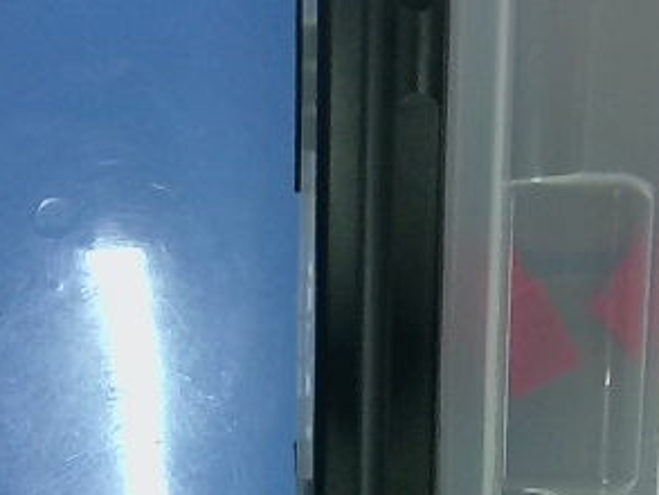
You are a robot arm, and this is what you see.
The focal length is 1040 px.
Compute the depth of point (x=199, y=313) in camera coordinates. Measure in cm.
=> Looks like 43.6 centimetres.
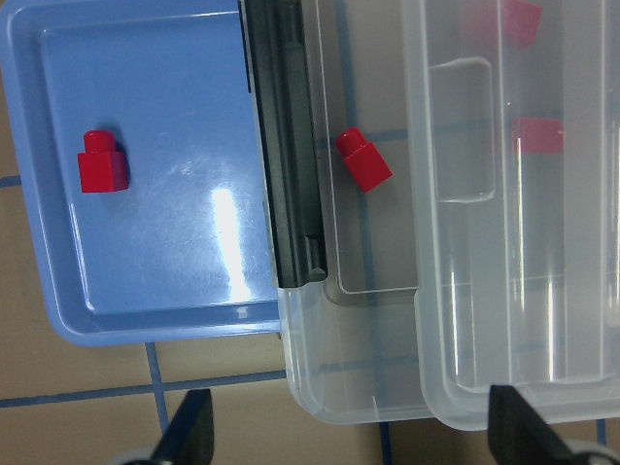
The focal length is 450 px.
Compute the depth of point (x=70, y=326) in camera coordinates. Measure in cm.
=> Looks like 45.3 centimetres.
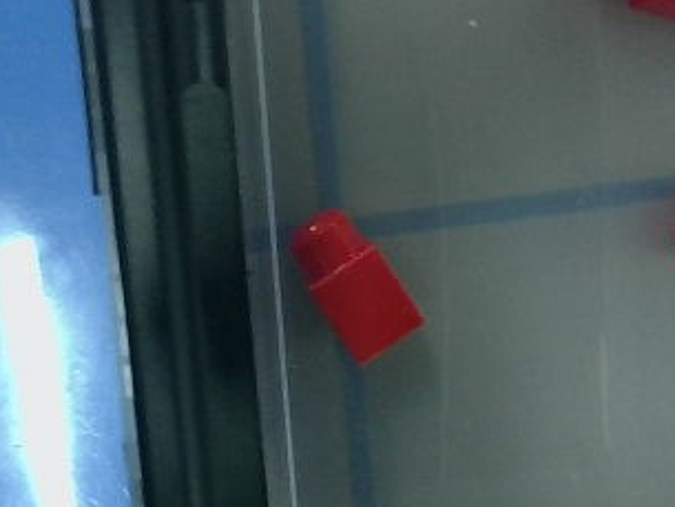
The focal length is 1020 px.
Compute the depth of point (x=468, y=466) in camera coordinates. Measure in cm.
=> Looks like 41.1 centimetres.
